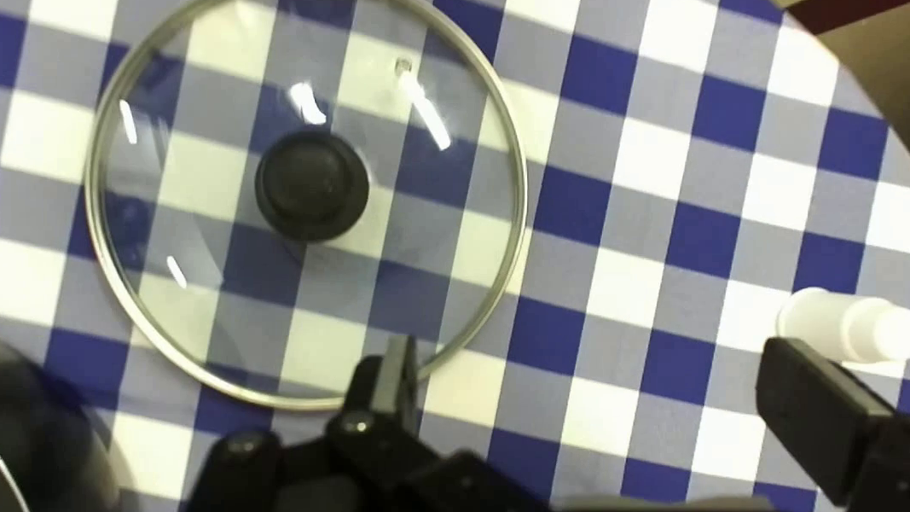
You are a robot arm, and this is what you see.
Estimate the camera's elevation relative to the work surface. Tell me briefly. The camera is at 15.2 inches.
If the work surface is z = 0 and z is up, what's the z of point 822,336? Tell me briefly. It's 1.4 inches up.
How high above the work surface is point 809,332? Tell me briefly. Its height is 0.9 inches.
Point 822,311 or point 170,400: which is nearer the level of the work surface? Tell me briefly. Point 170,400 is lower.
